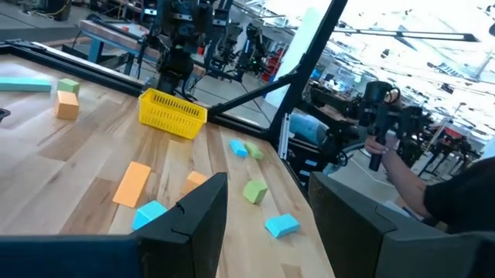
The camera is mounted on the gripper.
is the small teal cube at (x=148, y=212) on the gripper's right side
no
The small teal cube at (x=148, y=212): does the gripper go up or down in its camera picture to point straight at it?
down
Tell me the along-axis distance from the gripper's tips to the small teal cube at (x=148, y=212). In mm, please.
149 mm
In the left-right direction, how far is the orange block at (x=133, y=182) from the fingers in mm?
168 mm to the left
If we only count the gripper's forward direction, how far is the light green block at (x=255, y=189) from the fingertips in mm?
304 mm
Going 380 mm along the direction the fingers point: short of the orange block at (x=133, y=182) still?
no
Given the wrist camera frame, should the end effector be moved up or down to point directly at the light green block at (x=255, y=189)?
down
